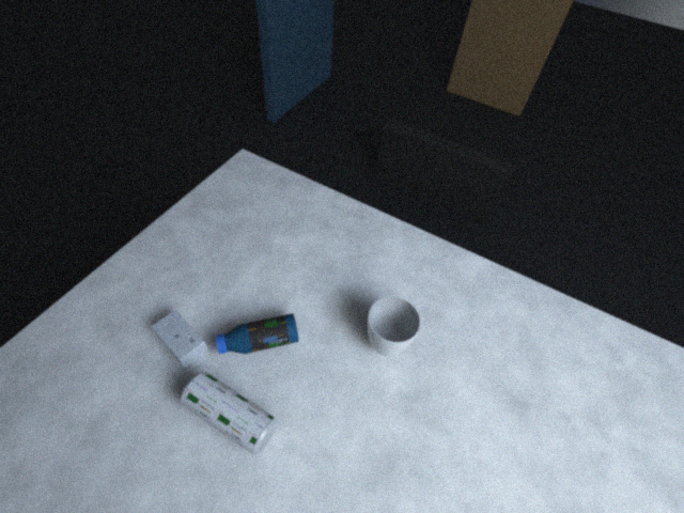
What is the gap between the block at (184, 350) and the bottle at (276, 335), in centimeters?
2
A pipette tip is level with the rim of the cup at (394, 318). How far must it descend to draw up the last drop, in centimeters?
7
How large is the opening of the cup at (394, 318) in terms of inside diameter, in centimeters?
8
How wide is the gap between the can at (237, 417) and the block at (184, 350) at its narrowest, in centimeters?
4
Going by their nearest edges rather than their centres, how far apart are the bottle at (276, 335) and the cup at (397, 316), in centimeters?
11
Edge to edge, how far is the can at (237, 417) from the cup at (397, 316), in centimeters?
18
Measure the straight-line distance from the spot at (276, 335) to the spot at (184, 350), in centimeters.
14
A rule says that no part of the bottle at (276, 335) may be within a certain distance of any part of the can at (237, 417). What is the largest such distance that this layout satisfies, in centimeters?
3
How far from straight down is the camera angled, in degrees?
38
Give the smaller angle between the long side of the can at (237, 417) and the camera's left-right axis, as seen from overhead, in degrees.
31
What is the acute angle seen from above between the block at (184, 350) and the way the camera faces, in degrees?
51
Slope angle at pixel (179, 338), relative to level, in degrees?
4
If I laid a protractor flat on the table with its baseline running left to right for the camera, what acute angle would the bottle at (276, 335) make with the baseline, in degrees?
16
